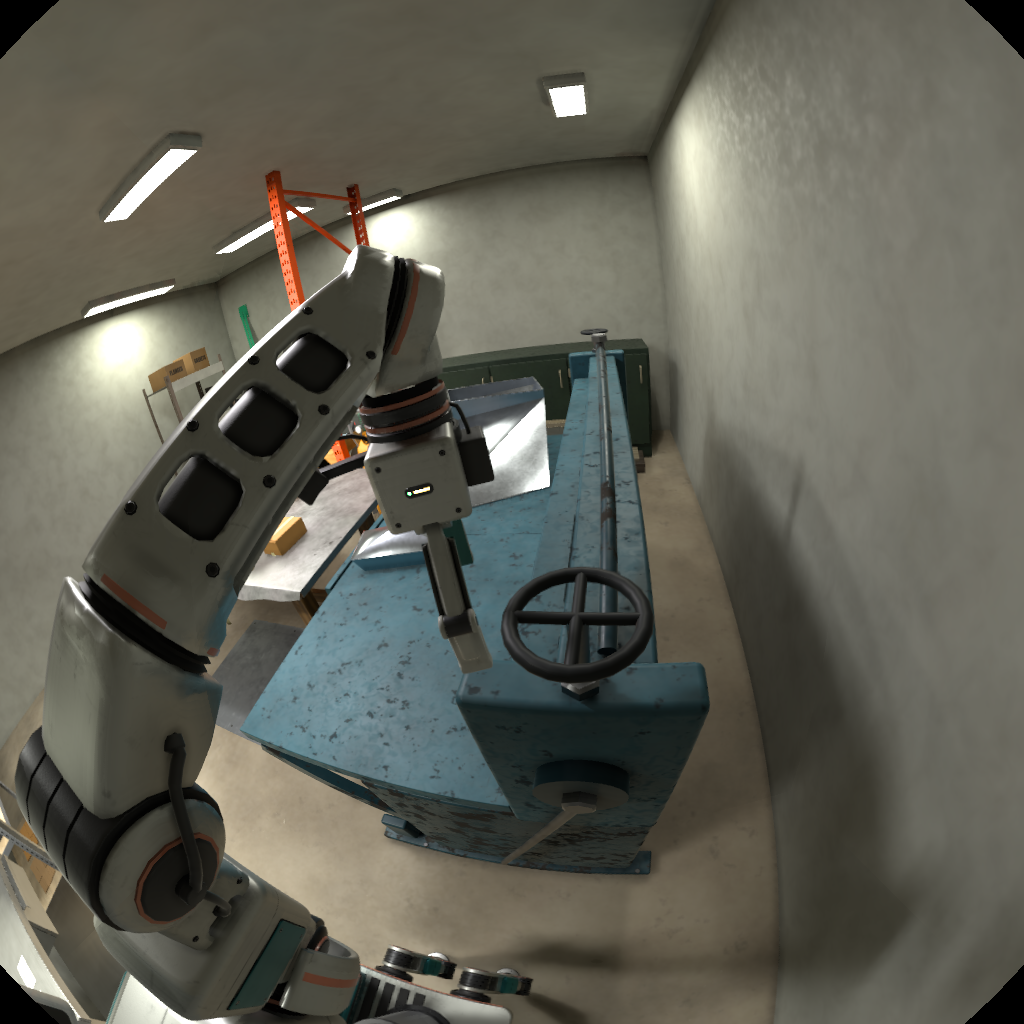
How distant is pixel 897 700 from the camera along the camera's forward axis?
23.21 inches

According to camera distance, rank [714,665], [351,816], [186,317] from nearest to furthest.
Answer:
[351,816] < [714,665] < [186,317]

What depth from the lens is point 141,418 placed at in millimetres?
3484

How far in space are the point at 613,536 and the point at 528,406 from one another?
71.90 inches

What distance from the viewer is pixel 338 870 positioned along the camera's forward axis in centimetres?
116.7

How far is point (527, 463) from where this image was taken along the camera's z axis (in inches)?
81.54

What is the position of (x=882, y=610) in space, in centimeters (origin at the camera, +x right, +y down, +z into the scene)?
(93.1, 24.8, 71.8)

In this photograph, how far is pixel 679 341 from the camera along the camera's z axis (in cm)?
331.9

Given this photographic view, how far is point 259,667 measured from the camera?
2.249 meters

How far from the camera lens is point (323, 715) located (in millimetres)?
1018

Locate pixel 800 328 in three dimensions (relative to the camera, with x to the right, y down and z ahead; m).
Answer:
(0.994, -0.632, 1.078)

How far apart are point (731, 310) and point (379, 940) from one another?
3.292 metres

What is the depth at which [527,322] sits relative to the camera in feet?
13.555

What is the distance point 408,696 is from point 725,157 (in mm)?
2547

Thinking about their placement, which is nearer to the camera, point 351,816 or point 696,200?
point 351,816

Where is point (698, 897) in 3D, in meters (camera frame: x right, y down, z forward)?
(0.683, 1.412, 0.922)

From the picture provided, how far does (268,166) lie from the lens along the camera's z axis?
172.4 centimetres

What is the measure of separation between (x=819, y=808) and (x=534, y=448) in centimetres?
202.7

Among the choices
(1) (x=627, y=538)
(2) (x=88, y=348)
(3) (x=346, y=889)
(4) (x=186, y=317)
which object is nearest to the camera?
(1) (x=627, y=538)

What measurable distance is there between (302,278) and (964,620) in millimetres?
6052

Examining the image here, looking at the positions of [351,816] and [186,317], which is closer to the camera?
[351,816]

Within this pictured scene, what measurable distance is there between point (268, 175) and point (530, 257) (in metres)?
2.700
